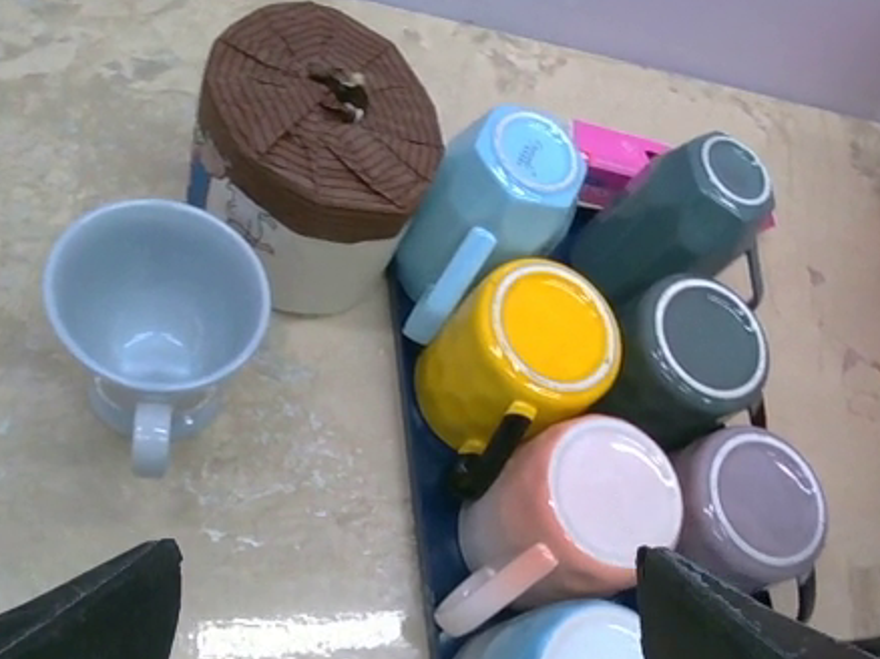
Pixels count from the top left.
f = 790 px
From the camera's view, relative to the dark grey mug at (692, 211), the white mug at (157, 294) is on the left.
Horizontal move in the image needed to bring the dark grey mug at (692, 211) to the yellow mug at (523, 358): left.
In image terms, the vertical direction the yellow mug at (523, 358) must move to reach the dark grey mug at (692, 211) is up.
